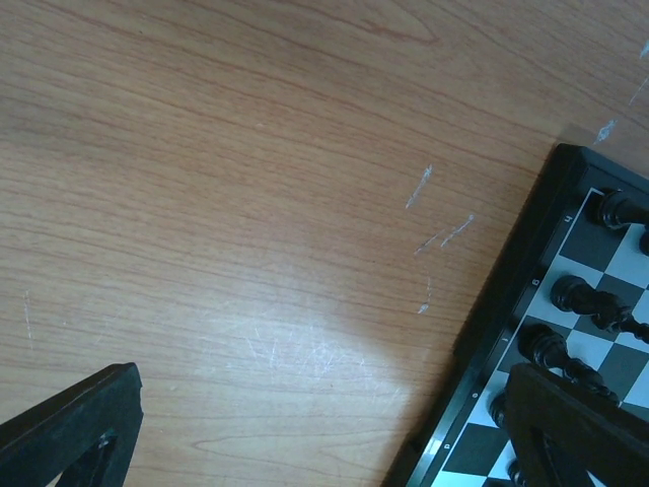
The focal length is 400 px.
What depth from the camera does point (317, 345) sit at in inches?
7.32

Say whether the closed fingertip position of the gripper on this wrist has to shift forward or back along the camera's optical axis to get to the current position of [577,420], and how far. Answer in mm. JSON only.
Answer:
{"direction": "back", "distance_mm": 25}

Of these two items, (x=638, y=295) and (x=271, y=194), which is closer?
(x=271, y=194)

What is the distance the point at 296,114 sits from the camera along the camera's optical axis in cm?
15.3

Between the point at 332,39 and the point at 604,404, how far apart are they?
0.139 meters

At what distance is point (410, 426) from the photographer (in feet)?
0.704

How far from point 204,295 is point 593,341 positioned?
7.69 inches

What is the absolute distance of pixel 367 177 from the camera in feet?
0.548

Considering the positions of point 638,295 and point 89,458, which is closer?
point 89,458

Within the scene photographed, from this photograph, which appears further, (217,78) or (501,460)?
(501,460)

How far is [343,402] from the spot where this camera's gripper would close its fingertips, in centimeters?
11.4

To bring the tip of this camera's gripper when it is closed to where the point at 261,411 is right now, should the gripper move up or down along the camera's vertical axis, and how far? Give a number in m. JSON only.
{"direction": "down", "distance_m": 0.045}

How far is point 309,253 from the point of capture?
0.171 metres

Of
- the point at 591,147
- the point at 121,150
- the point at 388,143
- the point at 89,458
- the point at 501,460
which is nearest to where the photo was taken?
the point at 89,458

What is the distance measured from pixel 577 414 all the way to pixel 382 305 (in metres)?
0.119

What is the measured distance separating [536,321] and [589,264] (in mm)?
36

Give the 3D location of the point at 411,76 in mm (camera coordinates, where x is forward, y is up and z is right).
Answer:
(158, 68, 36)

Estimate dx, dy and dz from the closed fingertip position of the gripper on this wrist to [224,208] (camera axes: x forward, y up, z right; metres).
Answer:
(0.062, 0.049, -0.039)

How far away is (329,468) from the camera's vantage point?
210 millimetres

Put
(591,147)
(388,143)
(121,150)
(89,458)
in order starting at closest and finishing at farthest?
(89,458) < (121,150) < (388,143) < (591,147)

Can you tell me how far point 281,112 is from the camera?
0.151 metres

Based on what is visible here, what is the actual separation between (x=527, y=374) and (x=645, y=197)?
0.150 metres

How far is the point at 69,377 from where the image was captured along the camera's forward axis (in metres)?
0.163

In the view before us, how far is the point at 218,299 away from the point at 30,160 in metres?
0.084

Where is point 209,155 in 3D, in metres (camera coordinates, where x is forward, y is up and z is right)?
(0.150, 0.034, -0.042)

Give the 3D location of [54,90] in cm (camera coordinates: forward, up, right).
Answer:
(13.3, 5.2, -9.0)

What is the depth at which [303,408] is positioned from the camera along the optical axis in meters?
0.195
